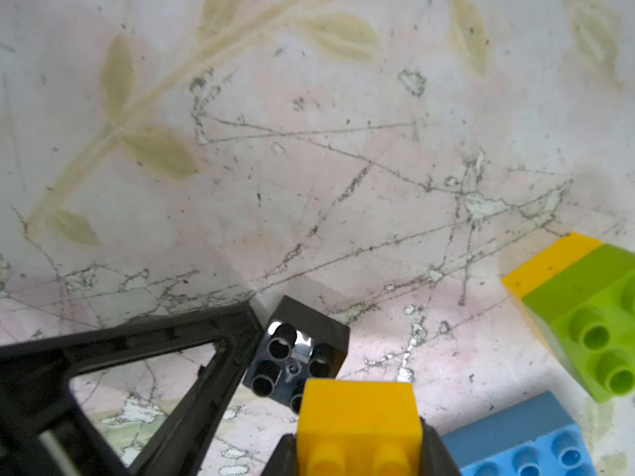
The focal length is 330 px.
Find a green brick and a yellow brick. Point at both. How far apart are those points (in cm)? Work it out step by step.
Green brick: pixel (605, 312), depth ≈ 9.5 cm
Yellow brick: pixel (358, 423), depth ≈ 8.5 cm
Difference across the image ≈ 7.5 cm
Depth difference = 9.5 − 8.5 = 1.0 cm
Distance = √(difference across the image² + depth difference²) = √(7.5² + 1.0²) = 7.6 cm
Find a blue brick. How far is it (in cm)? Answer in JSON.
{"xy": [519, 454], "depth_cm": 13.1}
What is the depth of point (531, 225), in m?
0.127
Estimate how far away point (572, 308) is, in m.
0.096
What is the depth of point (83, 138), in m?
0.127
